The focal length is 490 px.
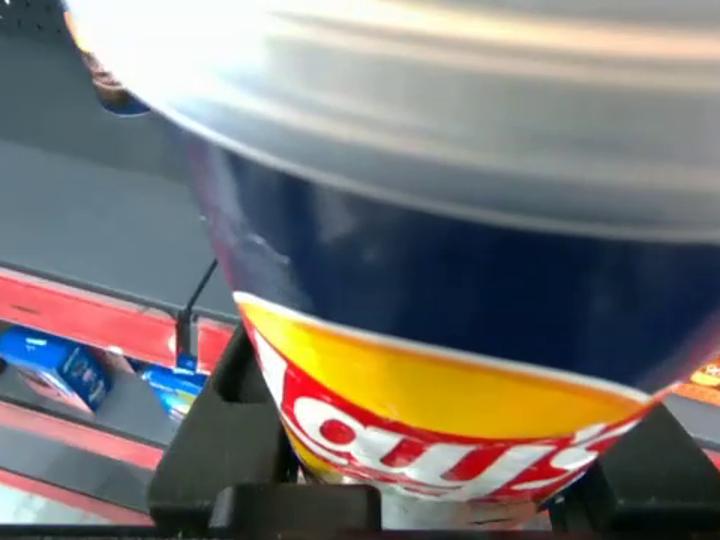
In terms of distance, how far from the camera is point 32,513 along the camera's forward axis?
3.479ft

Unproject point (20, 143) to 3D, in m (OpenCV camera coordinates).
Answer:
(-0.342, -0.128, 0.499)

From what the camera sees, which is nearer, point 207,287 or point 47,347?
point 207,287

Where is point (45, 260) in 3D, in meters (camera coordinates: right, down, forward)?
(-0.254, -0.008, 0.402)

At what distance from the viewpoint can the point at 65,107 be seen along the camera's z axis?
0.540m

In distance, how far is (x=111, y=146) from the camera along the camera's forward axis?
49.9cm

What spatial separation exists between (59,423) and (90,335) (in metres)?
0.436

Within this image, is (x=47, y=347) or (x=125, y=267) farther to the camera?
(x=47, y=347)

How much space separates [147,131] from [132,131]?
16 mm

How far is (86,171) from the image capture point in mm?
473

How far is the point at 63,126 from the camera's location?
1.696ft

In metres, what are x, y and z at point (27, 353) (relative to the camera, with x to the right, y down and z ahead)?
(-0.433, 0.109, 0.648)

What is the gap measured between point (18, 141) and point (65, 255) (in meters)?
0.184

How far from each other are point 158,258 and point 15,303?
0.117 meters

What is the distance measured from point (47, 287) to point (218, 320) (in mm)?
142

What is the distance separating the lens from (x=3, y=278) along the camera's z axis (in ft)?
1.290

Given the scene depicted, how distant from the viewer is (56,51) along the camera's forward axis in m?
0.597

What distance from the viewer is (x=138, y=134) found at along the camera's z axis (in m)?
0.512

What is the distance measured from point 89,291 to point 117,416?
0.413 meters

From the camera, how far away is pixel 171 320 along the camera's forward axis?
1.205 ft
